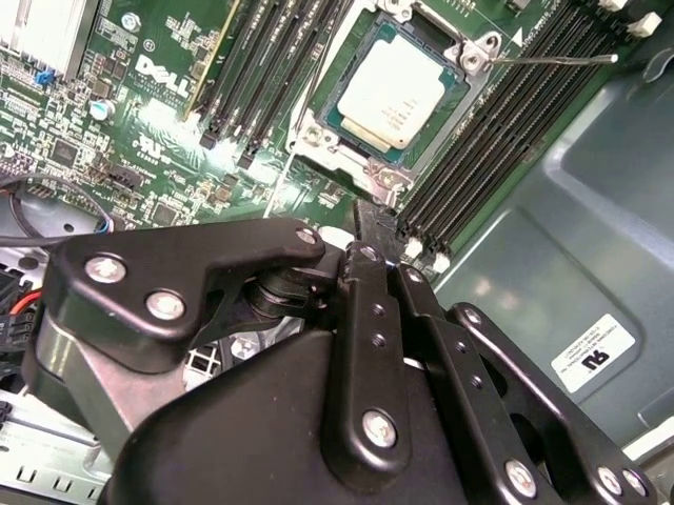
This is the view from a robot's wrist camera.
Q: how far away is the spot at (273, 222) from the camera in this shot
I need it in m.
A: Somewhere near 0.112 m.
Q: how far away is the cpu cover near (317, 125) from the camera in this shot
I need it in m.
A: Somewhere near 0.212 m.
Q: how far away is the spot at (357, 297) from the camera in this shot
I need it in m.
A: Somewhere near 0.096 m.
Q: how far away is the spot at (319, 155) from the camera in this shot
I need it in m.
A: Somewhere near 0.213 m.
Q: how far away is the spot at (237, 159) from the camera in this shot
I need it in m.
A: Somewhere near 0.224 m.
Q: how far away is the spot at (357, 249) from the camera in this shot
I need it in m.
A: Somewhere near 0.125 m.
